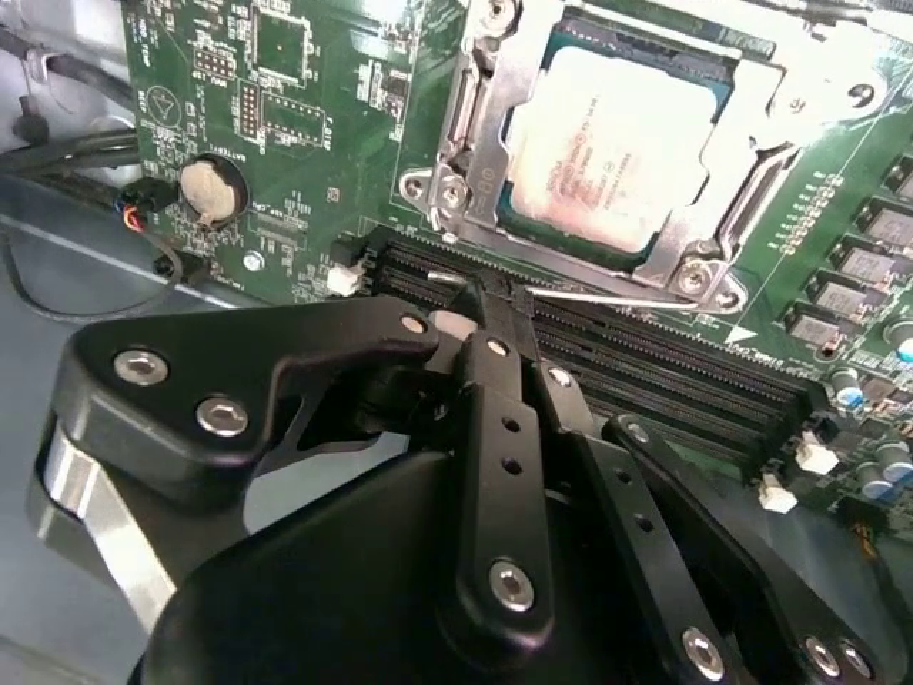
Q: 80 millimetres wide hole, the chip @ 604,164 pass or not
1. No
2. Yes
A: 2
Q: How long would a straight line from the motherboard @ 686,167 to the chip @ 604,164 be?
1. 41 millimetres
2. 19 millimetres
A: 2
